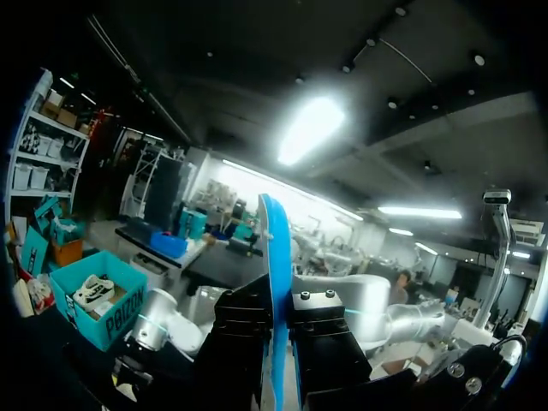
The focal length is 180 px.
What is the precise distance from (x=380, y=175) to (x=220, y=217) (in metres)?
4.714

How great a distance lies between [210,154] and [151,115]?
2485mm

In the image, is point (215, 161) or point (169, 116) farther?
point (215, 161)

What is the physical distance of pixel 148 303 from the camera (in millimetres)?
375

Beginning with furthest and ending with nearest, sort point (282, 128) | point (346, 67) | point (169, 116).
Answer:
1. point (169, 116)
2. point (282, 128)
3. point (346, 67)

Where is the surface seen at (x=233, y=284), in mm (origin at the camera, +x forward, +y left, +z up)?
(1304, 359, -576)

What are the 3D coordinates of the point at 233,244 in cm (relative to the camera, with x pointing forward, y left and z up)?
(228.3, 59.8, -43.5)

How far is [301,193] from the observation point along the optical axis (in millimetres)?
5630

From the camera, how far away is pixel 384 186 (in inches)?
164.20

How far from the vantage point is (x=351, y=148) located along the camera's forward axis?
10.623ft

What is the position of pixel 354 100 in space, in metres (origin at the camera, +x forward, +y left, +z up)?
(1.967, -1.026, 1.500)

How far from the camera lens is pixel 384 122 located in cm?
207.3

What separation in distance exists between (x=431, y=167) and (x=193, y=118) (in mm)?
5805

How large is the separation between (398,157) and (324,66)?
2.272 metres

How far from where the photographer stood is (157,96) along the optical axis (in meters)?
2.938

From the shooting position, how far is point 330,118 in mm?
1849

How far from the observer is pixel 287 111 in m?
2.832

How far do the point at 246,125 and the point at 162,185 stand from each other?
111.59 inches

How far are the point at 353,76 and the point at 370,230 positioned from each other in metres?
5.093

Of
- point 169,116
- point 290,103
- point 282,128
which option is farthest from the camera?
point 169,116

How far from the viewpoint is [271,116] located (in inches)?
123.27

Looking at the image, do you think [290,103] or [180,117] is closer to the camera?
[290,103]

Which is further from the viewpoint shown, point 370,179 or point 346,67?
point 370,179
